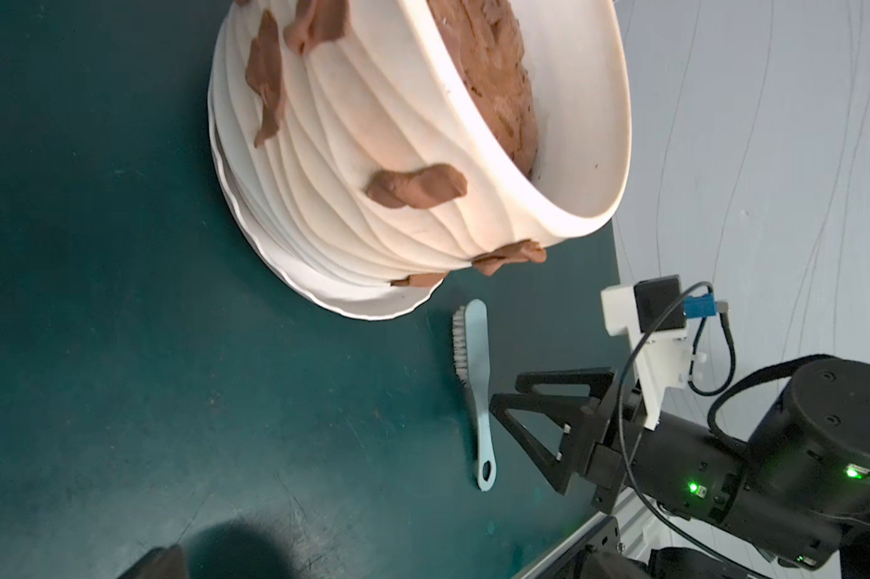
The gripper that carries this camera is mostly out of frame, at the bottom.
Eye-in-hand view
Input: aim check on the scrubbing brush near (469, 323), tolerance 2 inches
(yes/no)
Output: No.
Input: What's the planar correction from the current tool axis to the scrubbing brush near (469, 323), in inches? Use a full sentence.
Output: The sideways and vertical offset from the gripper's axis to the scrubbing brush near (469, 323) is 2.8 inches to the right and 2.6 inches down.
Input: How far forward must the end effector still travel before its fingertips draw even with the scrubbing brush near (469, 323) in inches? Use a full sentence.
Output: Moving straight along its axis, the tool tip reaches the level of the scrubbing brush near (469, 323) after 10.7 inches.
